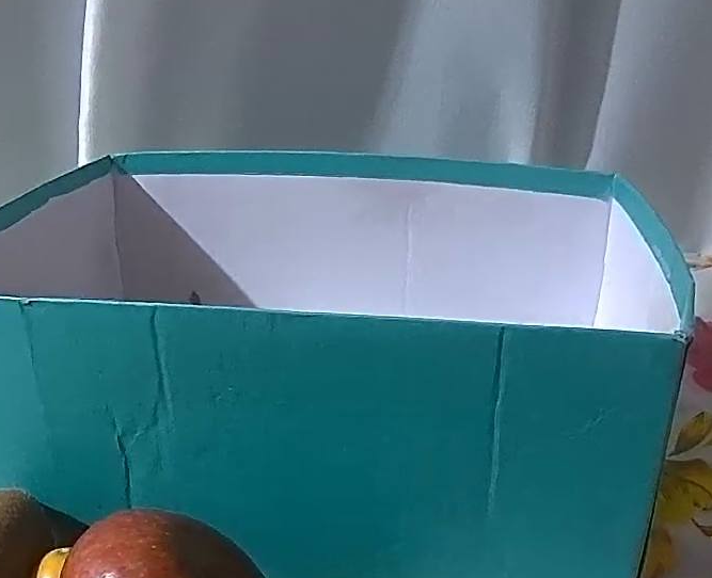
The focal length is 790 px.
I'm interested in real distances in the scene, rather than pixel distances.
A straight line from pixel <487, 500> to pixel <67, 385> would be 13.7 cm long.
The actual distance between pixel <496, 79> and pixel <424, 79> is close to 4.6 cm.
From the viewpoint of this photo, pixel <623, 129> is 51.4 cm away.
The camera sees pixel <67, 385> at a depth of 24.3 cm.
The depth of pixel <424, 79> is 50.4 cm.
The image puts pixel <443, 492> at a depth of 23.2 cm.
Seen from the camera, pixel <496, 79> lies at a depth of 49.9 cm.
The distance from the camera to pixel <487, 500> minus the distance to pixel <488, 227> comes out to -17.2 cm.
